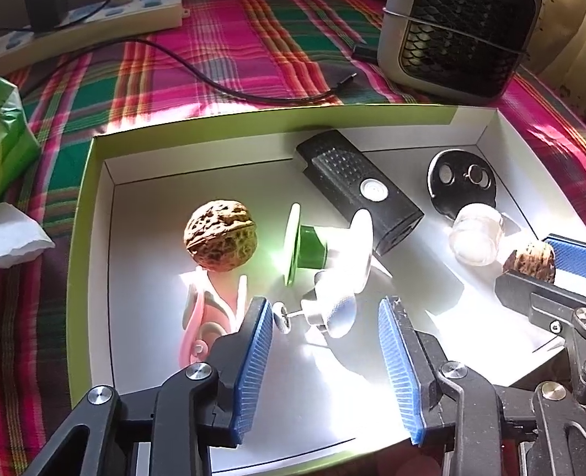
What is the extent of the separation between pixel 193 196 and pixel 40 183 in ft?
0.34

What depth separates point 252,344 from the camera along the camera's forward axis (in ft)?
0.31

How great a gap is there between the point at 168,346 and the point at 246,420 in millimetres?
61

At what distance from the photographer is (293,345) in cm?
13.1

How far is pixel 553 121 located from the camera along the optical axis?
0.27 m

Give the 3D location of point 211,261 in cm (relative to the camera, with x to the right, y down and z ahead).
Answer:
(-3.2, 0.9, 13.1)

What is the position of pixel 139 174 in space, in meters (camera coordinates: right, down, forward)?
(-0.080, -0.032, 0.161)

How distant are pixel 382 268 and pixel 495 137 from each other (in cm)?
12.9

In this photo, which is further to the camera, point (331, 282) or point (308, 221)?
point (308, 221)

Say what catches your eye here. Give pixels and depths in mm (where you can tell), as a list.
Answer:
- clear jar [476,235]
- black oval plate [462,180]: 165 mm
- small metal knob [330,313]: 116 mm
- grey fan heater [462,15]: 178 mm

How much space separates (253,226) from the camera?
0.14 m

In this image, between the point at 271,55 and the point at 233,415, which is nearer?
the point at 233,415

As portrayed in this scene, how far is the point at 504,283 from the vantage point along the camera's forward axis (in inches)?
5.16

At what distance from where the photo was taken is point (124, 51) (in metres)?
0.25

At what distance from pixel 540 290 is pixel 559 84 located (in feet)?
2.78

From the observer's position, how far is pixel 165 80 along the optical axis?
21.9cm

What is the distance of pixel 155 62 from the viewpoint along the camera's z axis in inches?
9.26
